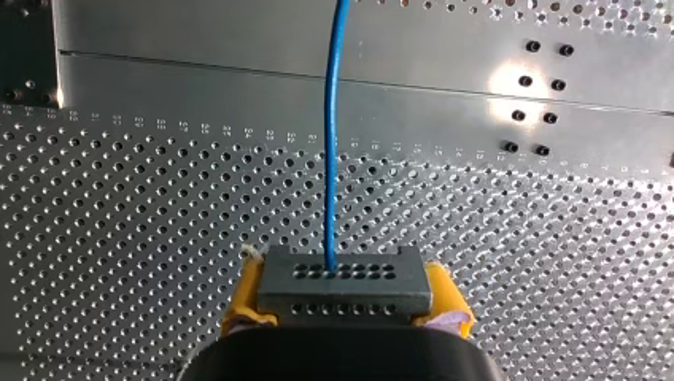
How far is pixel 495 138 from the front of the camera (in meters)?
0.45

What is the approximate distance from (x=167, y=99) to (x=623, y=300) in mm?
500

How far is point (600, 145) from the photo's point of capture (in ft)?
1.48

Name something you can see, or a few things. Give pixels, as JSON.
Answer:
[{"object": "cable", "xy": [331, 143]}, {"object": "grey connector", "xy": [344, 289]}]

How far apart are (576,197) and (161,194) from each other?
40.3cm

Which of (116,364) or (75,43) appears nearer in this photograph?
(75,43)

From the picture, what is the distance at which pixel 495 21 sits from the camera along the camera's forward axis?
16.43 inches

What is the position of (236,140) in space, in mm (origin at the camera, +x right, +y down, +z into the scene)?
(-96, -59, 448)

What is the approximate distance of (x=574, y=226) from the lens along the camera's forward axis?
1.566 feet

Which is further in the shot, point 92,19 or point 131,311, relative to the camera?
point 131,311

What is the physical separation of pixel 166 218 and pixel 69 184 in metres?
0.09

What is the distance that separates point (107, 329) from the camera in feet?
1.68

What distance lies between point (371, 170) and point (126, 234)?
0.819 feet

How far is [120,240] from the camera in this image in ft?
1.56

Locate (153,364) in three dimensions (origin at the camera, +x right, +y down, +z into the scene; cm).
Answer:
(-20.1, 17.5, 52.2)

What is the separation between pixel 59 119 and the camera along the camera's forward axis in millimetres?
440

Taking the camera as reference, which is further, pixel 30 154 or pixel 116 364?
pixel 116 364

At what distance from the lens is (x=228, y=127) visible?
1.455 ft
